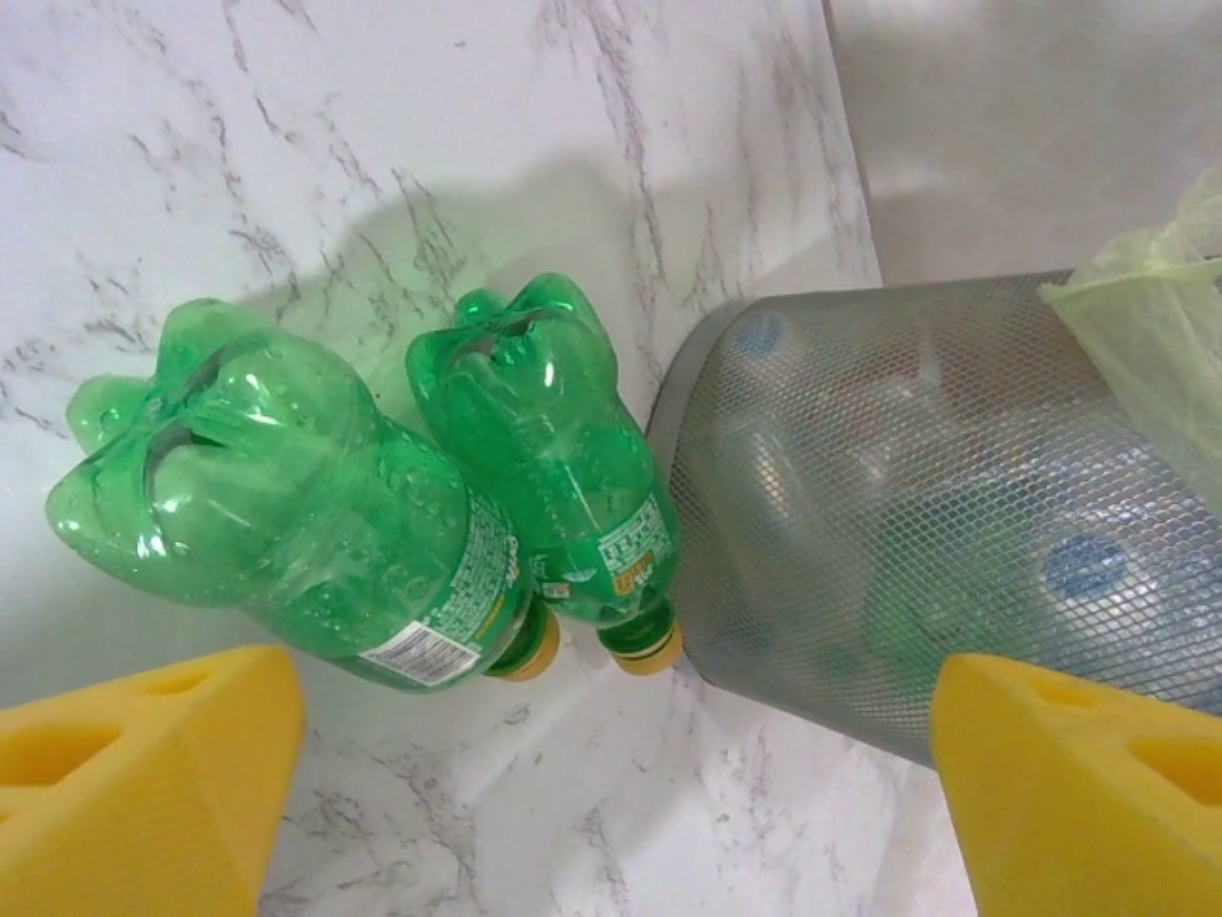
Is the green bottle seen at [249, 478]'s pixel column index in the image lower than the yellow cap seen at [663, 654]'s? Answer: yes
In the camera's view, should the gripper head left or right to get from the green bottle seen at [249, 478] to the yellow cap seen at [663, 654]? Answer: right
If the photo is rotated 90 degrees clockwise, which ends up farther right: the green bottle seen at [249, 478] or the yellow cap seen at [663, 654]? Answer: the green bottle
